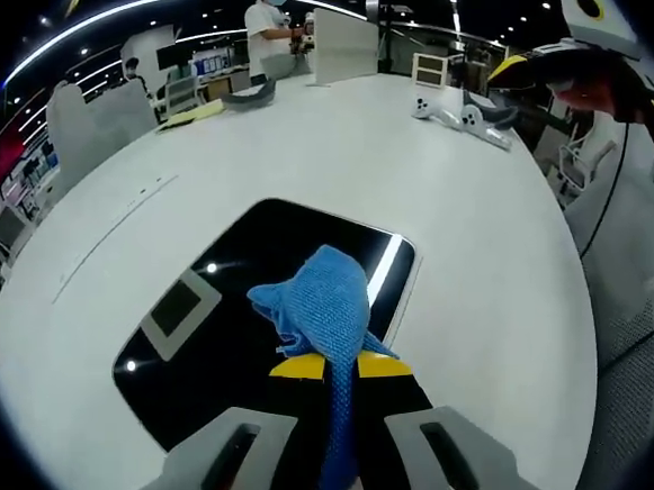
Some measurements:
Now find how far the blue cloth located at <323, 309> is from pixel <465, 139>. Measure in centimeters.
Straight line: 45.0 cm.
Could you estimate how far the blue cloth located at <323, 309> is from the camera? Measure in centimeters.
Close to 11.2 cm.
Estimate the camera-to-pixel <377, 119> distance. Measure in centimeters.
I'd say 43.6 cm.
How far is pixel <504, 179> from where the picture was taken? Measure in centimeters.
The depth is 27.6 cm.
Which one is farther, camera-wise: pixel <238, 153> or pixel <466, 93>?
It's pixel <466, 93>.
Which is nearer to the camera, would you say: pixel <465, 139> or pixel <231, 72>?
Pixel <465, 139> is the nearer one.
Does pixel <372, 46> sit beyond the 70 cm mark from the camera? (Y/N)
Y
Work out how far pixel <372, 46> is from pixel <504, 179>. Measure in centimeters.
About 130.3 cm, straight-line.
